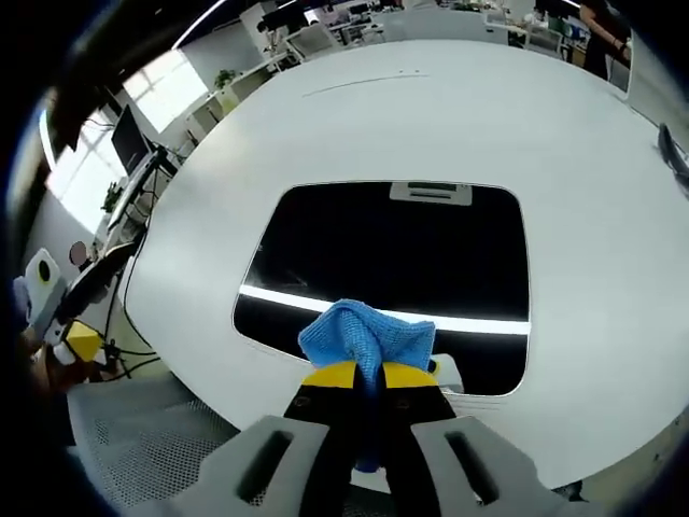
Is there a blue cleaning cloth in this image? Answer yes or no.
Yes
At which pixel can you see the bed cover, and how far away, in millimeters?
No bed cover in view
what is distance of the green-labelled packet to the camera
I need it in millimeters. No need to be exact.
Not visible
